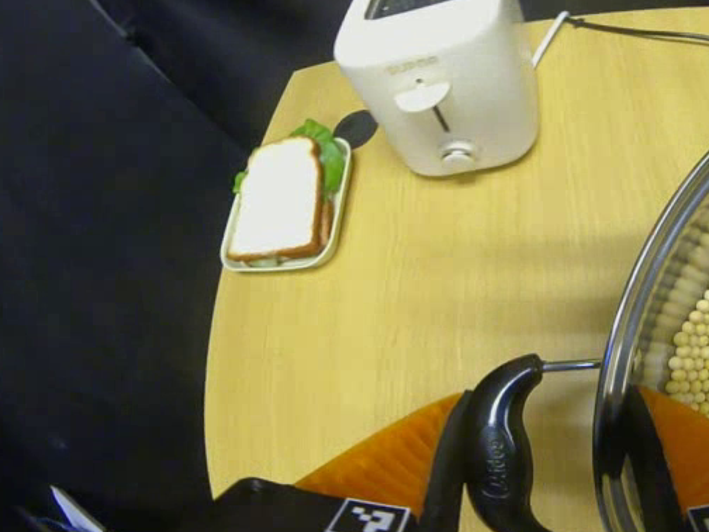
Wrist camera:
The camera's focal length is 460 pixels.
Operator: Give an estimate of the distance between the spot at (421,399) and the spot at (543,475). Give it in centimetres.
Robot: 8 centimeters
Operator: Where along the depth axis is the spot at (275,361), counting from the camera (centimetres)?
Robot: 32 centimeters
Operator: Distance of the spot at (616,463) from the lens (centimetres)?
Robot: 11 centimeters
